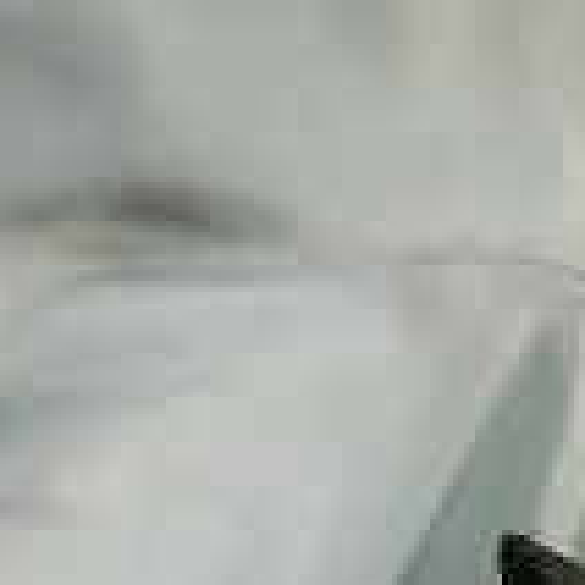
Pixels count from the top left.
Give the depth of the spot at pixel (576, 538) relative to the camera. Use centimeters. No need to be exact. about 35 centimeters
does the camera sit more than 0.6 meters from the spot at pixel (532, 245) no
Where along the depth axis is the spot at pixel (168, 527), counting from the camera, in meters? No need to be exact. about 0.22 meters
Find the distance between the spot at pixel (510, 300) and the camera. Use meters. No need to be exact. about 0.26 meters
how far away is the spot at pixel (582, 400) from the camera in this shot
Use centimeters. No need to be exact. about 31 centimeters
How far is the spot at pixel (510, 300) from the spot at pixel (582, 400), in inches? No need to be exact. about 2 inches
